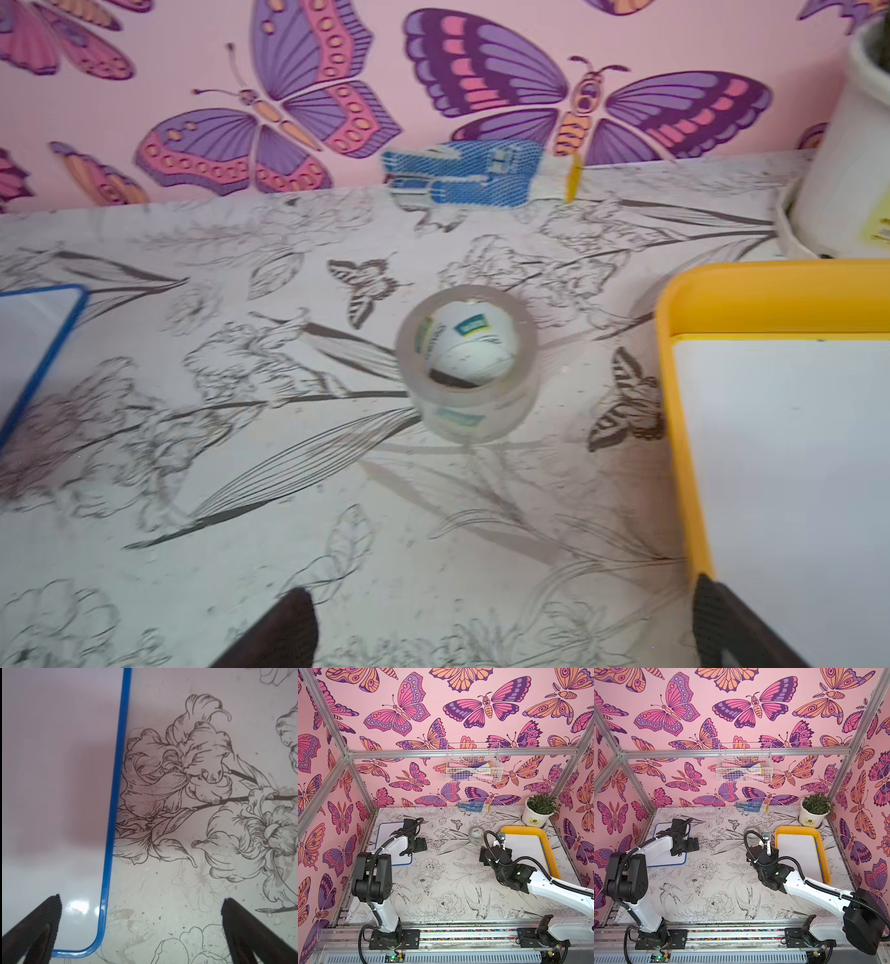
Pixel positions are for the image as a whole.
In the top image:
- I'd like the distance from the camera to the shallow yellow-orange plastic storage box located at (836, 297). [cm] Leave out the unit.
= 30.4
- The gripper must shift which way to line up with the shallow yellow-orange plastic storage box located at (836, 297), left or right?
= right
